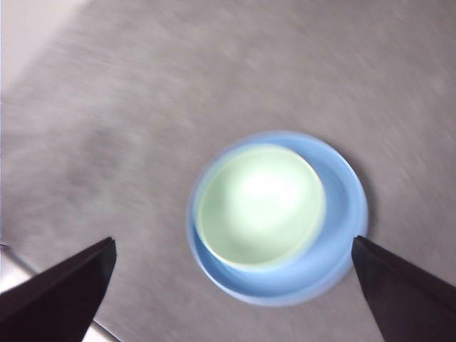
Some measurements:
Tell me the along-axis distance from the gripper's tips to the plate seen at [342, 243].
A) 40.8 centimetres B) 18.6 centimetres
B
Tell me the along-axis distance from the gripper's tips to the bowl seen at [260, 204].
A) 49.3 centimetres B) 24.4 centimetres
B
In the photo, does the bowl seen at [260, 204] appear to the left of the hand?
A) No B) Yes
A
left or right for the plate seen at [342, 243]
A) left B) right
B
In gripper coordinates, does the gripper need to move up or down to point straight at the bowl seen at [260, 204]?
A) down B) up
A
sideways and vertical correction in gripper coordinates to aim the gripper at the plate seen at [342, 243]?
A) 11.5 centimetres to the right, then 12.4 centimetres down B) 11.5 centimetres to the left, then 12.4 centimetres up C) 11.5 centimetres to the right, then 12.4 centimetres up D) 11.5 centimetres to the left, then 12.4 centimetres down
A
